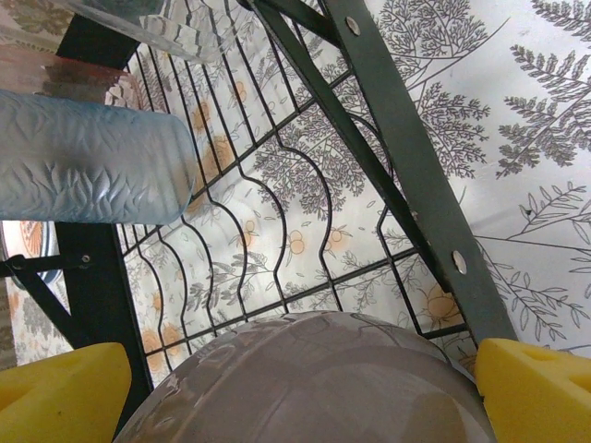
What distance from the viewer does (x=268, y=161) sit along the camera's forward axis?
0.241m

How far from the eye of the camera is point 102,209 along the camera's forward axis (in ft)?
0.760

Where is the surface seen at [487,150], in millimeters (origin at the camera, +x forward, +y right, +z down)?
(158, 83, -31)

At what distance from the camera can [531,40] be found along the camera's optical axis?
0.146 meters

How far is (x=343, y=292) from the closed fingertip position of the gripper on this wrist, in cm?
11.8

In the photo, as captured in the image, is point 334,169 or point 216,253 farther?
point 216,253

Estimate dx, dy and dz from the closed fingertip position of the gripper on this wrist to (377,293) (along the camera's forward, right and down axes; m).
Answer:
(0.101, 0.041, 0.003)

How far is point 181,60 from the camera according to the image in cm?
29.7

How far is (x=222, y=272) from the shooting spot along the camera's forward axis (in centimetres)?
27.6

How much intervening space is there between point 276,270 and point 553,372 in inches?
7.16

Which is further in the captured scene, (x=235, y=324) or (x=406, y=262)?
(x=235, y=324)

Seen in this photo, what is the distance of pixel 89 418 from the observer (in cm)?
7.8

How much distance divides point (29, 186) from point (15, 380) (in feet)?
0.545

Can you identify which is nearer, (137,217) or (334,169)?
(334,169)

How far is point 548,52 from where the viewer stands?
0.143 metres

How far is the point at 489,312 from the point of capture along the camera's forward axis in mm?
141

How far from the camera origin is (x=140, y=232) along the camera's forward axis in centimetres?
35.1

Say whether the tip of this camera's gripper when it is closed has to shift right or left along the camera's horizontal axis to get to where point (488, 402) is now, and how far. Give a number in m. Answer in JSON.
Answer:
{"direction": "right", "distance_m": 0.047}

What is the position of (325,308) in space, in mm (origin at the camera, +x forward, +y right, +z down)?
(217, 16, 53)

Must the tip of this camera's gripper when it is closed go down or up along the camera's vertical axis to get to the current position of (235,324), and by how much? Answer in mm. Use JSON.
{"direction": "down", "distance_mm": 41}

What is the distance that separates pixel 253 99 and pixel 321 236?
108mm

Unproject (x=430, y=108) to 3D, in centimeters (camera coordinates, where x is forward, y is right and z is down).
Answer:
(17.3, 6.4, -5.4)

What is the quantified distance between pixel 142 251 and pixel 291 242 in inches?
7.48

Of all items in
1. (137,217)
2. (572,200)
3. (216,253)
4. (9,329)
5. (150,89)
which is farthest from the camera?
(9,329)

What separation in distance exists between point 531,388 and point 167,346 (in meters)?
0.317

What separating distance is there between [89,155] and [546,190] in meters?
0.239

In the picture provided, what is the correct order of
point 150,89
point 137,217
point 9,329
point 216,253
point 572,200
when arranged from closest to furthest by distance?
point 572,200 < point 137,217 < point 216,253 < point 150,89 < point 9,329
